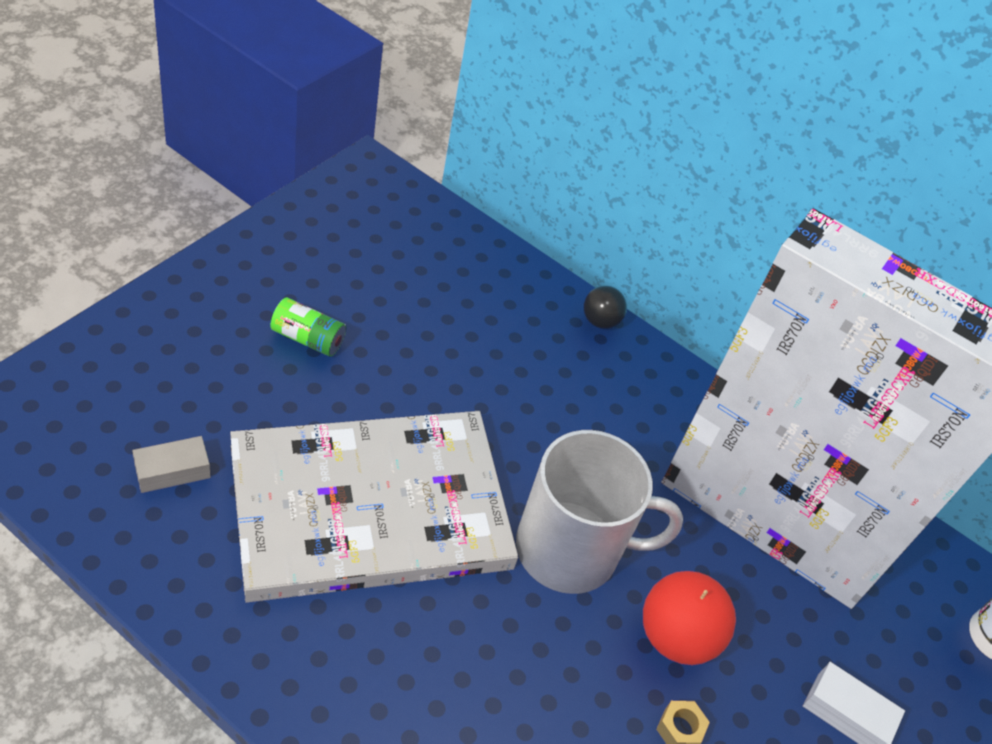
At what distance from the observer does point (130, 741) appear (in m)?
1.67

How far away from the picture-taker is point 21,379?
0.94 meters

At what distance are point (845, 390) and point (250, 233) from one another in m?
0.60

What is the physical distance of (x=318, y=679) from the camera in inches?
32.11

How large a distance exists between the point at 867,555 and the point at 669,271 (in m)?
0.50

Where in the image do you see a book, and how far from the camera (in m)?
(367, 504), 0.893 m

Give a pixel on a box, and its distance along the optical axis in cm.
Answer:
(841,409), 80.7 cm

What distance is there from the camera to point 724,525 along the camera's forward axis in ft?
3.16

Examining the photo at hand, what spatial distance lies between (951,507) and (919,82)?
0.50m

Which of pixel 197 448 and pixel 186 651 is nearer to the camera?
pixel 186 651

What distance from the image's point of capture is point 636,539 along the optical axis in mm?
905

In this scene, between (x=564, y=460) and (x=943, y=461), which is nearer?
(x=943, y=461)

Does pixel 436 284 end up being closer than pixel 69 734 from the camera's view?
Yes

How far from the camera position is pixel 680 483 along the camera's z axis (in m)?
0.96

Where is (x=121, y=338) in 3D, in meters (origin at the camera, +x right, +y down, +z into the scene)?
(-0.338, -0.030, 0.984)

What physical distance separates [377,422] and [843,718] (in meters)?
0.45

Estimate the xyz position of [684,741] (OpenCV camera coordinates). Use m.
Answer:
(0.140, 0.276, 0.814)

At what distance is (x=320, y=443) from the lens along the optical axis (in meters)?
0.92

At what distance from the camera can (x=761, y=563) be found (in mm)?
945
